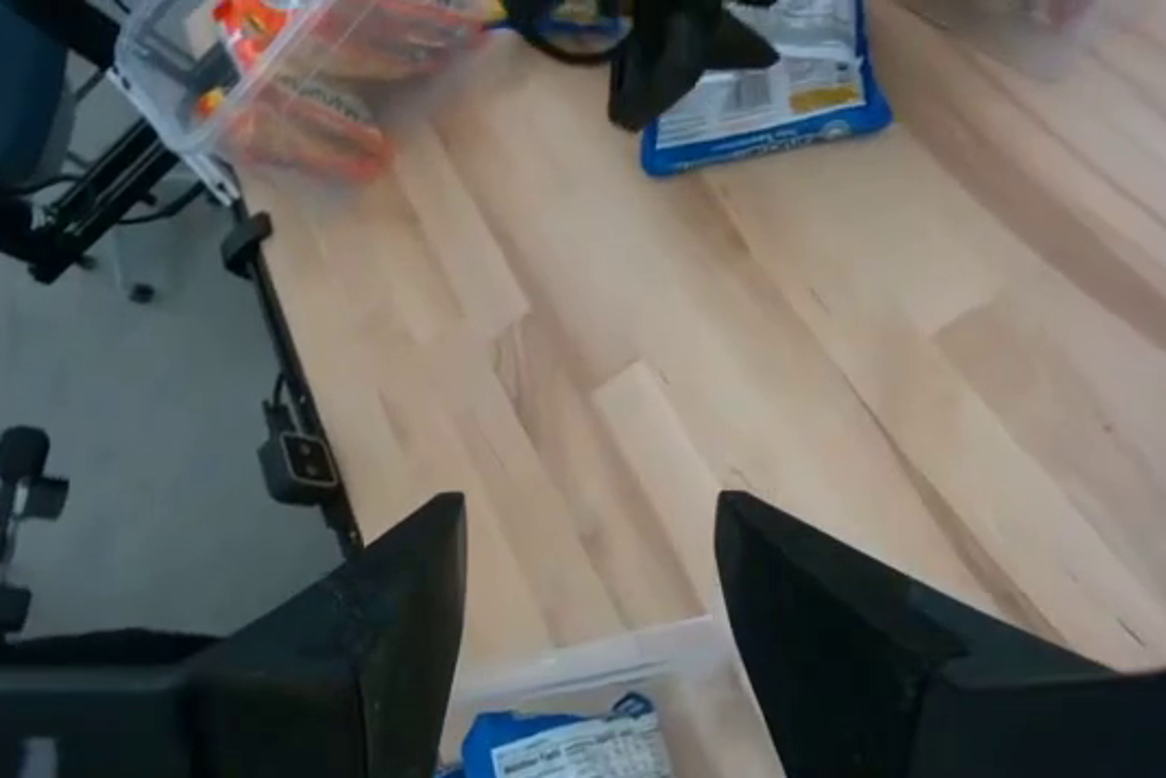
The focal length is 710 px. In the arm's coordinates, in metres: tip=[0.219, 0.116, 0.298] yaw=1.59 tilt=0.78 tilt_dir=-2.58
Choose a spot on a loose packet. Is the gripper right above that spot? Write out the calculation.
Loose packet: at (757, 99)
Spot straight below the gripper: (822, 578)
Error right in the image ~ -0.004 m
Error up in the image ~ 0.286 m
Image right, in the arm's axes = (cos(yaw), sin(yaw)) = (cos(1.59), sin(1.59)) = (-0.019, 1.000)
Image up, in the arm's axes = (-sin(yaw), cos(yaw)) = (-1.000, -0.019)
Move = error right * image right + error up * image up = -0.004 * (-0.019, 1.000) + 0.286 * (-1.000, -0.019) = (-0.286, -0.009) m
Target = tip + move = (0.219, 0.116) + (-0.286, -0.009) = (-0.067, 0.107) m
Length of the move = sqrt((-0.286)**2 + (-0.009)**2) = 0.286 m
Lined up (within 0.02 m)? 0.286 >= 0.02, so no
